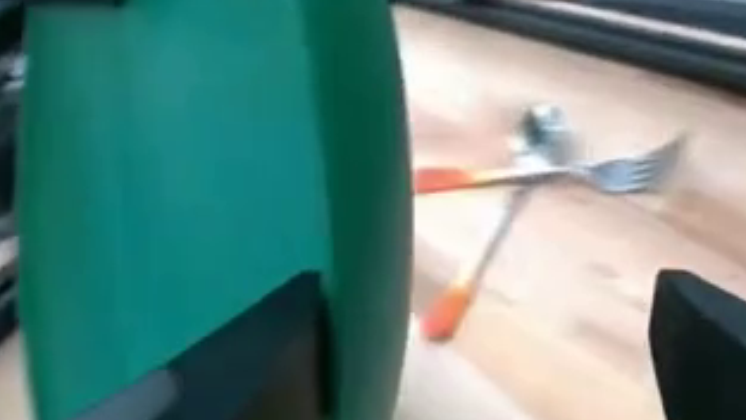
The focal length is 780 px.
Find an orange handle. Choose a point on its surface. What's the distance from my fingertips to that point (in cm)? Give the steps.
Where the fingertips would meet: at (500, 309), depth ~ 10.9 cm
Orange handle: at (449, 311), depth ~ 43.6 cm
Forward = object depth - fingertip depth = 43.6 - 10.9 = 32.7 cm
Right of the fingertips ~ 0.3 cm
Down from the fingertips ~ 5.7 cm
Straight-line distance = sqrt(forward**2 + right**2 + down**2) = sqrt(32.7**2 + 0.3**2 + 5.7**2) = 33.2 cm
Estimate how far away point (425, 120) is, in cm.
56.2
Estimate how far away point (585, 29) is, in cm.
53.3
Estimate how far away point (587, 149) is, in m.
0.474
